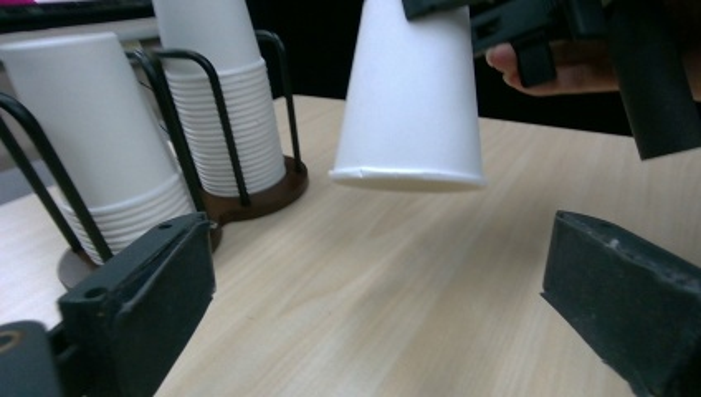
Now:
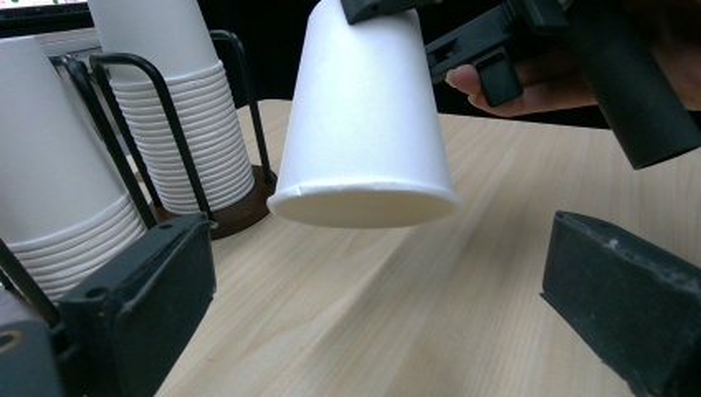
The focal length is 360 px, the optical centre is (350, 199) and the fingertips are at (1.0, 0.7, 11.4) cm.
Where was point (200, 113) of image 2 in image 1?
[244, 104]
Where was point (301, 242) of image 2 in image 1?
[329, 225]
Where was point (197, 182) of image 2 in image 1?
[238, 167]
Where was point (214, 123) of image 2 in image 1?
[255, 114]
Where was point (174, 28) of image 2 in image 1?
[226, 28]
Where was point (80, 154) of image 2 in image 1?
[146, 137]
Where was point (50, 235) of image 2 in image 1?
[119, 204]
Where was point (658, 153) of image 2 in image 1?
[667, 145]
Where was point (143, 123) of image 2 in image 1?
[193, 111]
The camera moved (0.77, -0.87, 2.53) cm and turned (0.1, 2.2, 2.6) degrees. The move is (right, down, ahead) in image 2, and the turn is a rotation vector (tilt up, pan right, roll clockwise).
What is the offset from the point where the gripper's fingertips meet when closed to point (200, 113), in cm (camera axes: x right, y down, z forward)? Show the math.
Same point in image 1: (244, 104)
Lens distortion: small
With the camera's turn undone = (244, 104) rotated by (-0.1, -2.2, -2.6) degrees = (225, 109)
Parallax in x = 225 − 200 = 25 px
Pixels from centre = 225 − 350 = -125 px
Depth = (focal length × move right − pixels from centre × move ahead) / parallax = (360 × 0.77 − (-125) × 2.53) / 25 = (277.2 − (-316.25)) / 25 = 593.45 / 25 = 23.7 cm
Right of the camera = (x − centre x) × depth / focal length = (200 − 350) × 23.7 / 360 = -9.9 cm
Down from the camera = (y − centre y) × depth / focal length = (113 − 199) × 23.7 / 360 = -5.7 cm
Offset = (right, down, depth) − fingertips = (-9.9, -5.7, 23.7) − (1.0, 0.7, 11.4) = (-10.9, -6.4, 12.3) cm
Between the fingers? no
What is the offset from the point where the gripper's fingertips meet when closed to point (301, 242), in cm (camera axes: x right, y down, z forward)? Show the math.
Same point in image 1: (329, 225)
Lens distortion: small
With the camera's turn undone = (329, 225) rotated by (-0.1, -2.2, -2.6) degrees = (316, 227)
Parallax in x = 316 − 301 = 15 px
Pixels from centre = 316 − 350 = -34 px
Depth = (focal length × move right − pixels from centre × move ahead) / parallax = (360 × 0.77 − (-34) × 2.53) / 15 = (277.2 − (-86.02)) / 15 = 363.22 / 15 = 24.2 cm
Right of the camera = (x − centre x) × depth / focal length = (301 − 350) × 24.2 / 360 = -3.3 cm
Down from the camera = (y − centre y) × depth / focal length = (242 − 199) × 24.2 / 360 = 2.9 cm
Offset = (right, down, depth) − fingertips = (-3.3, 2.9, 24.2) − (1.0, 0.7, 11.4) = (-4.3, 2.2, 12.8) cm
Between the fingers? no
